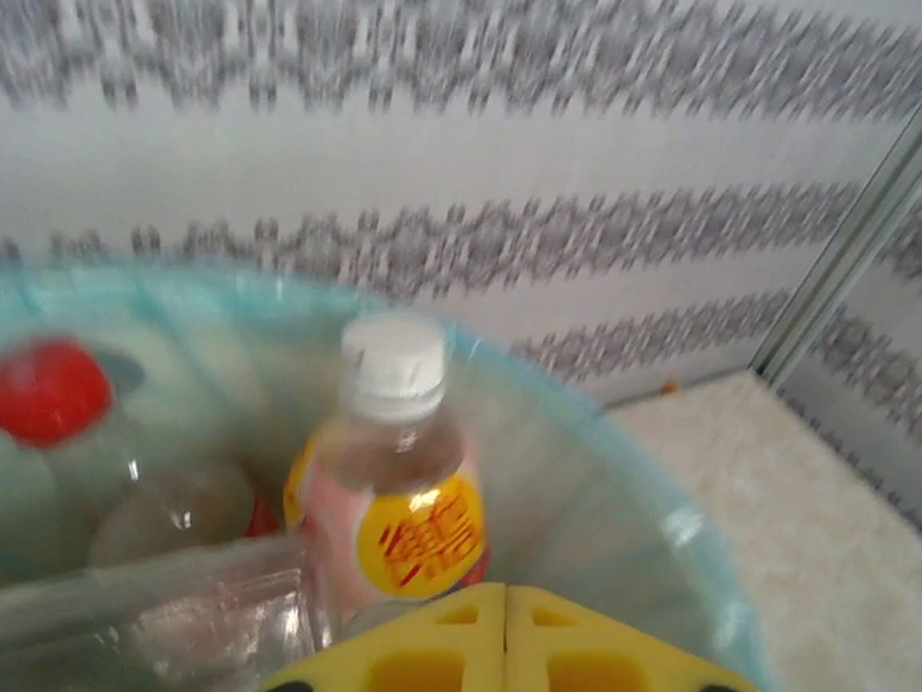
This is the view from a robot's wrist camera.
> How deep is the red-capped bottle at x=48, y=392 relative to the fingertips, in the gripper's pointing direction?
87 mm
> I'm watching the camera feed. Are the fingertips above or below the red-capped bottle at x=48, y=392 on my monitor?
below
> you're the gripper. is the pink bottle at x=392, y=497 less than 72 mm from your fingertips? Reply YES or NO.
NO
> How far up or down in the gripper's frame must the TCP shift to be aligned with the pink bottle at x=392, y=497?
down by 34 mm
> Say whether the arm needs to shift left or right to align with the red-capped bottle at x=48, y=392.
left
